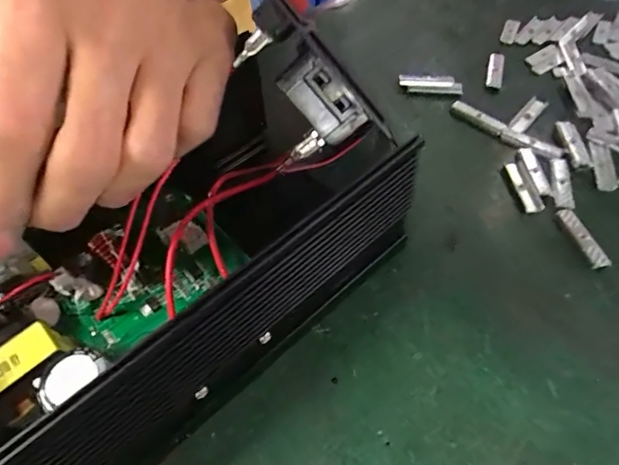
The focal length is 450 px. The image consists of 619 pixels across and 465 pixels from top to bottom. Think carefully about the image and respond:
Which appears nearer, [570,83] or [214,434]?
[214,434]

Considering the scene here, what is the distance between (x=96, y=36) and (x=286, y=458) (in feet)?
0.481

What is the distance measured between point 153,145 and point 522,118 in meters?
0.182

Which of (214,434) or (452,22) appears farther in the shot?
(452,22)

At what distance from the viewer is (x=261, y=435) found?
0.517ft

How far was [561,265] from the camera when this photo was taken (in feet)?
0.634

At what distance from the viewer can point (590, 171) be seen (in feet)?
0.684

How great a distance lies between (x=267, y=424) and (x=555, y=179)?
0.165 metres

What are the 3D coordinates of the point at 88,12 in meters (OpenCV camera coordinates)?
(-0.065, -0.064, 0.132)

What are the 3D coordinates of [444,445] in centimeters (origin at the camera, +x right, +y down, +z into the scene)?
(4.5, 7.1, 15.1)

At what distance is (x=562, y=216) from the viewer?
0.197 metres

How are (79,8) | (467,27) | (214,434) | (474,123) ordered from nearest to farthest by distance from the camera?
(79,8) → (214,434) → (474,123) → (467,27)

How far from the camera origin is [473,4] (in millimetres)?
309

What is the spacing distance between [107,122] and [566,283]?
18.8 centimetres

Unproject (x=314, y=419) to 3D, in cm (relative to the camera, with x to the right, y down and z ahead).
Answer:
(0.2, 6.6, 16.0)

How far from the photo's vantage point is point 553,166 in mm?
214

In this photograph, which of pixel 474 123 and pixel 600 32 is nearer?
pixel 474 123

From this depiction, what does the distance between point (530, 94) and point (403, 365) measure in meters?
0.166

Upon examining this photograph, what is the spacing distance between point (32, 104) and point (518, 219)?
19.4 cm

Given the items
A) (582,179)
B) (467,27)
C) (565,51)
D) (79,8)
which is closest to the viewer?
(79,8)

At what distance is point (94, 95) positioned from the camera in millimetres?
134

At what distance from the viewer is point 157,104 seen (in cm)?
14.4

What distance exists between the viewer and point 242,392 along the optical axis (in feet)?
0.548
